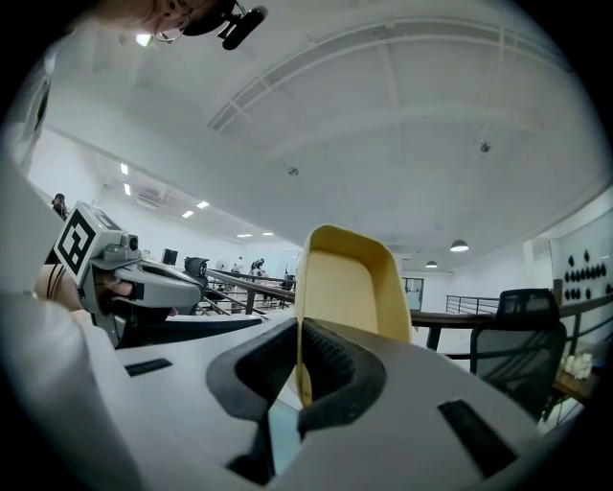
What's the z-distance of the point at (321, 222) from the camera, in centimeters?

464.2 cm.

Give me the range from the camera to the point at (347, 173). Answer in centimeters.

286.8 cm.

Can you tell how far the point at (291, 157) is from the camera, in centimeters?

263.9 cm.

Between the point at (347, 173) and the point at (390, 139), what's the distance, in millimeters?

1112 mm.

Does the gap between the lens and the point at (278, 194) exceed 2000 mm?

Yep.

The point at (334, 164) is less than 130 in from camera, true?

Yep.

